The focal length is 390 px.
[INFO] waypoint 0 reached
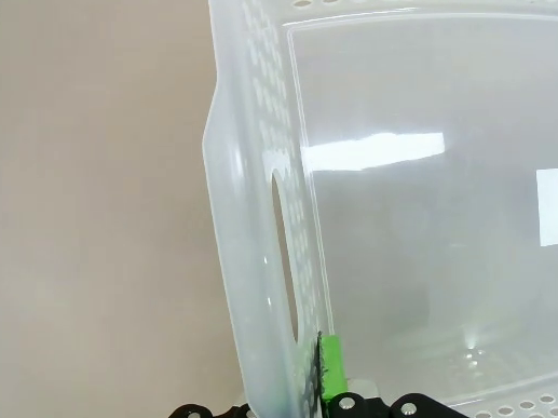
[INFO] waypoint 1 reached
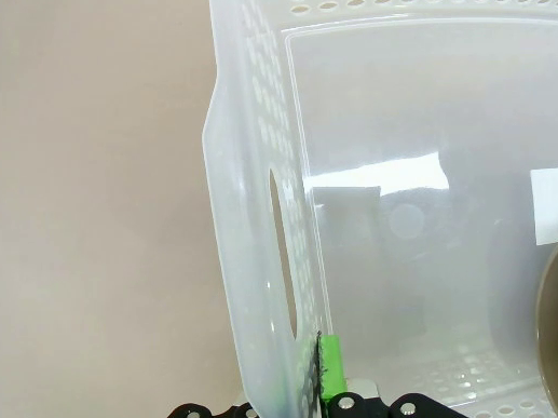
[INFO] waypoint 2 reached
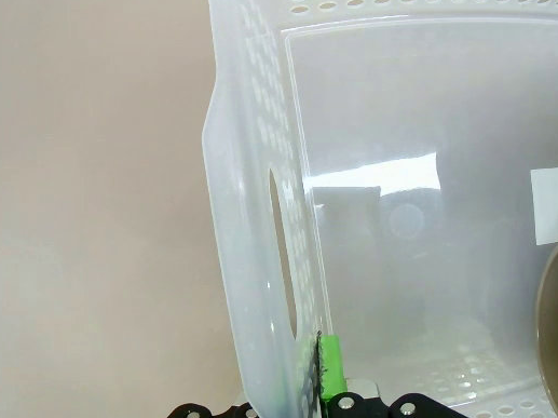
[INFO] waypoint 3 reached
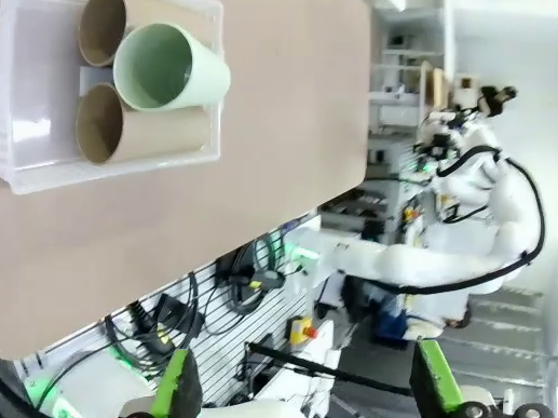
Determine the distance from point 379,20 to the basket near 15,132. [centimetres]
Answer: 396.7
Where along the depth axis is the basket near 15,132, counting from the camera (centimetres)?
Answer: 32.8
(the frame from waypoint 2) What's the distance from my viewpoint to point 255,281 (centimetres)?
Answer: 9.5
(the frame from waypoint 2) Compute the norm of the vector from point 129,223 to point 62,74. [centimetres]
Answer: 12.9
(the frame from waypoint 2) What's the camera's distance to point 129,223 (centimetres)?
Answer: 23.7
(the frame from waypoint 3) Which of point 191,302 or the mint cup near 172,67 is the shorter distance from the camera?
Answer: mint cup near 172,67
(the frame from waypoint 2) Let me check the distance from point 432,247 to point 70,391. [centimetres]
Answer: 28.6
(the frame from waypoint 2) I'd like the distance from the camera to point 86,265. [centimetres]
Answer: 24.7
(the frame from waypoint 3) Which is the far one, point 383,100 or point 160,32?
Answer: point 383,100
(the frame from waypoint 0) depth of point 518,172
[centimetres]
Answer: 17.0
